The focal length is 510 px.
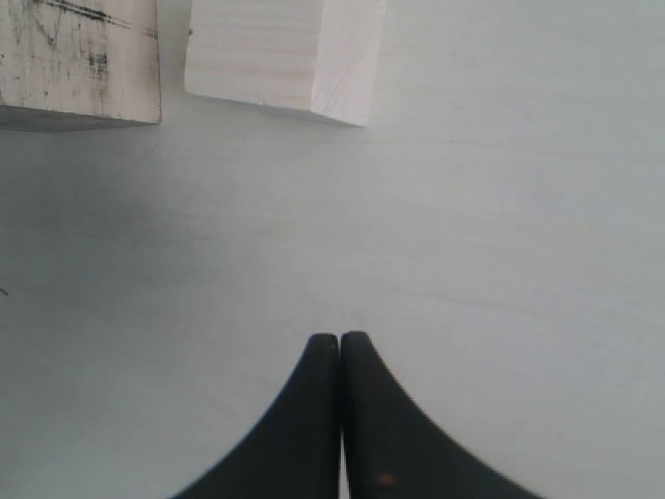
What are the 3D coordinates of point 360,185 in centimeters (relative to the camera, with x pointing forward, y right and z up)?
(20.5, 1.2, 1.7)

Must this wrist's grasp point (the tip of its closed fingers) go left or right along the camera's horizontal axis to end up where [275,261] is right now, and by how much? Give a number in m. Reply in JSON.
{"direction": "left", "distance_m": 0.026}

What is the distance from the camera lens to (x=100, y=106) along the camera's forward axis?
212 mm

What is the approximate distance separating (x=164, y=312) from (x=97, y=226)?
0.059m

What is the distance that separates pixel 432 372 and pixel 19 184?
24.6 cm

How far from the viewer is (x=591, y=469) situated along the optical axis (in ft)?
0.590

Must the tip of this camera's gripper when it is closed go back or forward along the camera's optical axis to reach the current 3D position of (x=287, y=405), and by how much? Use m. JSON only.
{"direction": "back", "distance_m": 0.035}

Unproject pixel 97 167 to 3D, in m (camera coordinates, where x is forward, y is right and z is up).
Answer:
(0.264, -0.120, 0.031)

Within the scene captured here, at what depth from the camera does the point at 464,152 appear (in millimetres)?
187

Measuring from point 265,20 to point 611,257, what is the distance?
0.446 feet

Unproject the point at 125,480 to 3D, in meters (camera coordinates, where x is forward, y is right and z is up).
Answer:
(0.279, -0.111, -0.136)

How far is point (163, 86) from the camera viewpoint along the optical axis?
0.793 ft

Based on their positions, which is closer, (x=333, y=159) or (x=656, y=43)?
(x=656, y=43)

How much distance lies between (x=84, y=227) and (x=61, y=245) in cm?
2.1

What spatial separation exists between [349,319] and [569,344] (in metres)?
0.082

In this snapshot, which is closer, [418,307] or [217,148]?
[418,307]

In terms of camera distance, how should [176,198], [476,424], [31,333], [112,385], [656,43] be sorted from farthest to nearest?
1. [31,333]
2. [112,385]
3. [176,198]
4. [476,424]
5. [656,43]

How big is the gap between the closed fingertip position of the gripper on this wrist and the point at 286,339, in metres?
0.110

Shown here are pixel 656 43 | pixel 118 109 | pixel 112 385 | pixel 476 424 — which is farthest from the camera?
pixel 112 385

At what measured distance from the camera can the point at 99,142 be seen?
26.2cm

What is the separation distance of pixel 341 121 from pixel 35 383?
0.247 m

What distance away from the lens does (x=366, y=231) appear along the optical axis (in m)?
0.206

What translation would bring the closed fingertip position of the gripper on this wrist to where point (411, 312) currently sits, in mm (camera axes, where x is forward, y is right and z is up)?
(81, 30, 1)

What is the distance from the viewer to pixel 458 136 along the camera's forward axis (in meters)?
0.187

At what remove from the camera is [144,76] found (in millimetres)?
234

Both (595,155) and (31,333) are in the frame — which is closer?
(595,155)

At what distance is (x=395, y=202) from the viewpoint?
0.655ft
